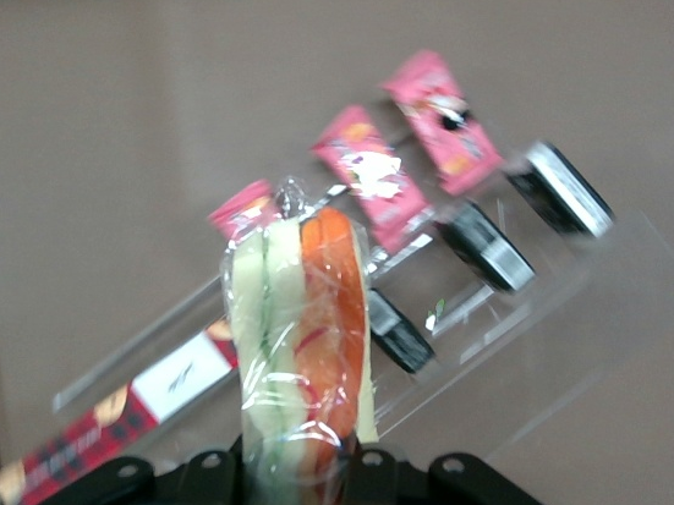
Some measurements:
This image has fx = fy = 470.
Is the camera more than 24 inches away from pixel [454, 298]? Return a boolean. Answer: false
Is the camera more than 9.2 inches away from the sandwich at [301, 353]? Return a boolean. Answer: false
Is the camera more than 3 inches away from pixel [306, 449]? Return a boolean. Answer: true
Is the camera more than 29 inches away from pixel [475, 371]? Return a boolean. Answer: false
Is the camera more than 10 inches away from pixel [664, 395]? Return a boolean. Answer: true
Is the camera more than 3.1 inches away from pixel [257, 468]? Return a boolean. Answer: true
